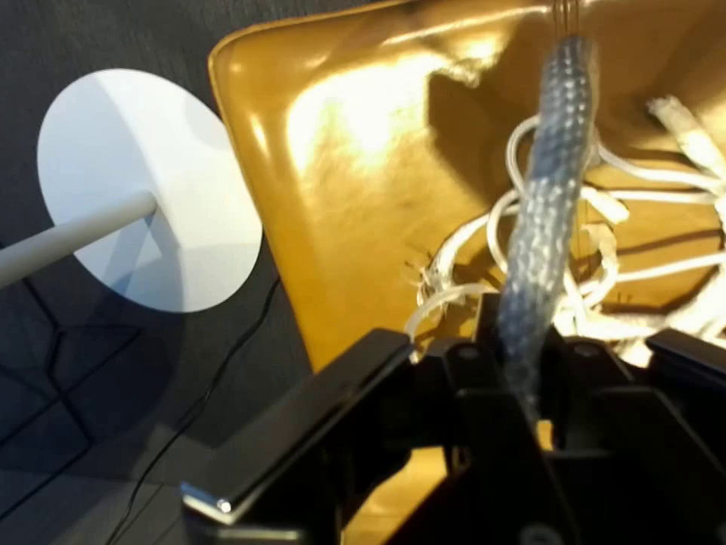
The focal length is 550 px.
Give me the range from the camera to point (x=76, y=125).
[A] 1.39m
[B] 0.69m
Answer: [A]
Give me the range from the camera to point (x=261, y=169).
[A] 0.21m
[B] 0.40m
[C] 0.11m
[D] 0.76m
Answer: [B]
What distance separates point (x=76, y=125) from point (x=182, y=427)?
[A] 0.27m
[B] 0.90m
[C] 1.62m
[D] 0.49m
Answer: [B]
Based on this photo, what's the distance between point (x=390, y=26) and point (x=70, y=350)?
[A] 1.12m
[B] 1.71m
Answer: [B]
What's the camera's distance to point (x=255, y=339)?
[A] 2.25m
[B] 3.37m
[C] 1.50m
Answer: [C]
